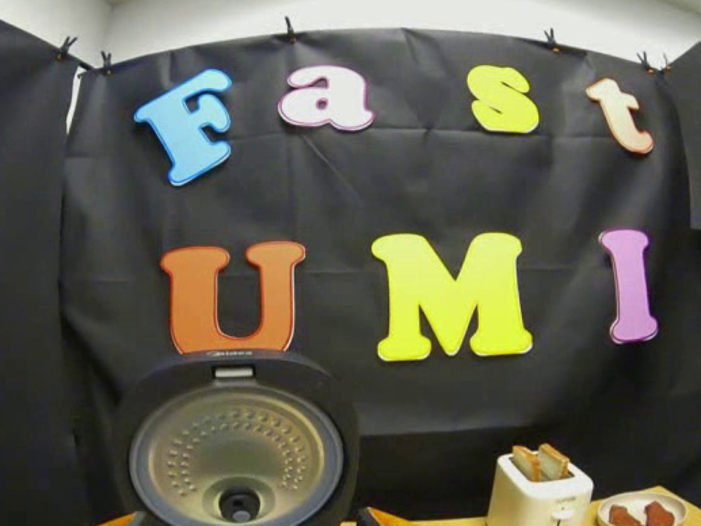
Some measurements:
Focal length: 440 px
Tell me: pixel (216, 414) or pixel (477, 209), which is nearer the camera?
pixel (216, 414)
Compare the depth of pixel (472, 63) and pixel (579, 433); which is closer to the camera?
pixel (579, 433)
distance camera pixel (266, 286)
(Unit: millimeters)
roughly 875 mm
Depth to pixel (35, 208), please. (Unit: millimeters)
roughly 758 mm
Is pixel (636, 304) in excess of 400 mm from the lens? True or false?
true
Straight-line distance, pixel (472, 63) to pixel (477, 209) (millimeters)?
roughly 472 mm
